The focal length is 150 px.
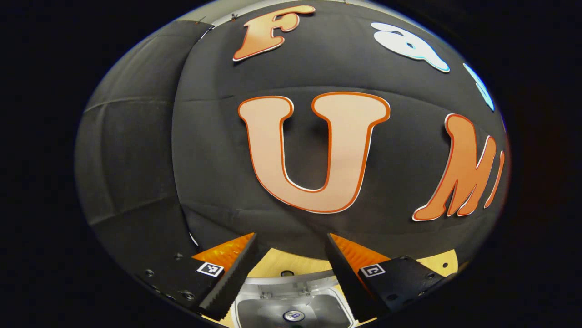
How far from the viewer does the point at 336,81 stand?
0.803 feet

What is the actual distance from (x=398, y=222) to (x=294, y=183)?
316mm

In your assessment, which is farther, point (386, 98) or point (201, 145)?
point (201, 145)

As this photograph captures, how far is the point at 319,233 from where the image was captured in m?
0.401

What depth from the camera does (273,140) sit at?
0.341m

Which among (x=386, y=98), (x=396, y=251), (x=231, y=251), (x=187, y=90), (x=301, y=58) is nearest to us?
(x=231, y=251)

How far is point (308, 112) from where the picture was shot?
0.291 m

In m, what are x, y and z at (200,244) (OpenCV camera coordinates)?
(-0.462, 0.460, 0.534)

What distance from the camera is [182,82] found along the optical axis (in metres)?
0.360

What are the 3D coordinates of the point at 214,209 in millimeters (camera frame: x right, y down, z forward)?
(-286, 188, 476)

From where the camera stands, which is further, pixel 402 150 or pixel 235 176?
pixel 235 176

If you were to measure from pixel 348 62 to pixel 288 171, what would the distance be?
33.1cm

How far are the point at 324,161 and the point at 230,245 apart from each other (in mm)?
264

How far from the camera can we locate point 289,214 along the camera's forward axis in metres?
0.414

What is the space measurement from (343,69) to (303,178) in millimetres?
304

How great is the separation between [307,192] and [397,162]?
8.80 inches

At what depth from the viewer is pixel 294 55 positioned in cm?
25.4

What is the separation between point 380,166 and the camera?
0.258 metres

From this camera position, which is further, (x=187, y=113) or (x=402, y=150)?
(x=187, y=113)

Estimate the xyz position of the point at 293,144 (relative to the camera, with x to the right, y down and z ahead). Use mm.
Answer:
(8, -56, 331)

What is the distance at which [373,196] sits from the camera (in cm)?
28.4

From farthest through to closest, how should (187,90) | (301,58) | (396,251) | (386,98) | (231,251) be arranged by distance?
(187,90), (396,251), (301,58), (386,98), (231,251)

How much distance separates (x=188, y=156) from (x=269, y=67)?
41.9cm
